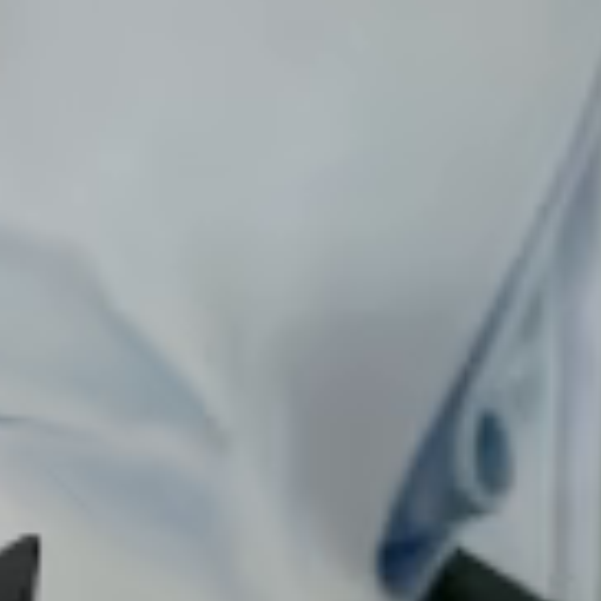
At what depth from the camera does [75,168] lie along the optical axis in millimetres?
219

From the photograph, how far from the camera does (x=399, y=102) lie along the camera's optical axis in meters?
0.19

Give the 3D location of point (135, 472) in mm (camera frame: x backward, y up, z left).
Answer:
(-249, -28, 27)

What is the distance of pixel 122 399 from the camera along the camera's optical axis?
0.24 m

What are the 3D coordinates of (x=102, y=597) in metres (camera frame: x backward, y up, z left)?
(-0.270, -0.053, 0.036)

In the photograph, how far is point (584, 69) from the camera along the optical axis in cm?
17.5

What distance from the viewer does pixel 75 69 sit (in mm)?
210

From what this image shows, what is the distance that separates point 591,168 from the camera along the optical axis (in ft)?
0.59

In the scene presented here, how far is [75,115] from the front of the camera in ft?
0.70

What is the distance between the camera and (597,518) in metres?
0.21

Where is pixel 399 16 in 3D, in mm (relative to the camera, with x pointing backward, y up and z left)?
(-184, 34, -12)

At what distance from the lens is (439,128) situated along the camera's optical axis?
0.19 metres
